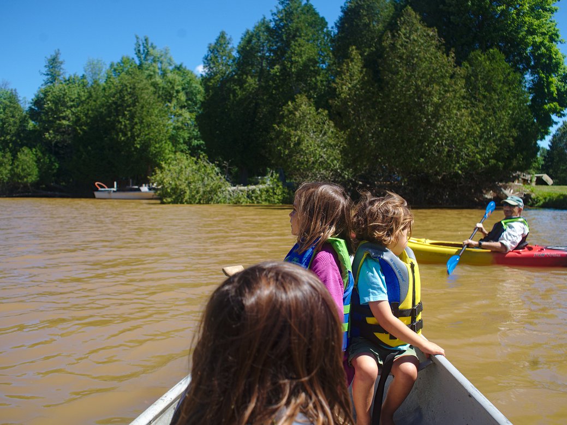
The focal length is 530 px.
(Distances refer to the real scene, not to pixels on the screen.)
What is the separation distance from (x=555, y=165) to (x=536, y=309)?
47825mm

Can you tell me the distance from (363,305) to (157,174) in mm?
26322

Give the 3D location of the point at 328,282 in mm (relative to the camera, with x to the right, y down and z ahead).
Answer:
(194, 300, 2269)

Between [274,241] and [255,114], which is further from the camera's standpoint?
[255,114]

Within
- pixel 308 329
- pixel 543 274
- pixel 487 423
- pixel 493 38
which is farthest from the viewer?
pixel 493 38

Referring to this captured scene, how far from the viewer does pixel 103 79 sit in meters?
48.6

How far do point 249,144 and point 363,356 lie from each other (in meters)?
34.2

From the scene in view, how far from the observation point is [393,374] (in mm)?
2489

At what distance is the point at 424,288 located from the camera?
657 cm

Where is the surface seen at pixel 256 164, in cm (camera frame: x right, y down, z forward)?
(-189, -339, 3719)

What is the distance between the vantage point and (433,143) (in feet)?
67.1

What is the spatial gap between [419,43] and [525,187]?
9.96m

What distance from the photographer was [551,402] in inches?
132

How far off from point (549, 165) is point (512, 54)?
1125 inches

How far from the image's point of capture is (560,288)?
6.64 meters

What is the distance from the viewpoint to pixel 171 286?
251 inches

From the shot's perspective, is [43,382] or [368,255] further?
[43,382]

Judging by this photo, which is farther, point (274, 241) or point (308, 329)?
point (274, 241)

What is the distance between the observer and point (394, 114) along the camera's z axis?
20.9 meters

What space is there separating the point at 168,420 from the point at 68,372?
2.05 m

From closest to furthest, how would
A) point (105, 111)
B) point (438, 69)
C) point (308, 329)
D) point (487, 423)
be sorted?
point (308, 329) → point (487, 423) → point (438, 69) → point (105, 111)

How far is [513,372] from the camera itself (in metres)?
3.85

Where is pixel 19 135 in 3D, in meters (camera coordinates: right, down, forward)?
(-21.64, -6.36, 42.96)
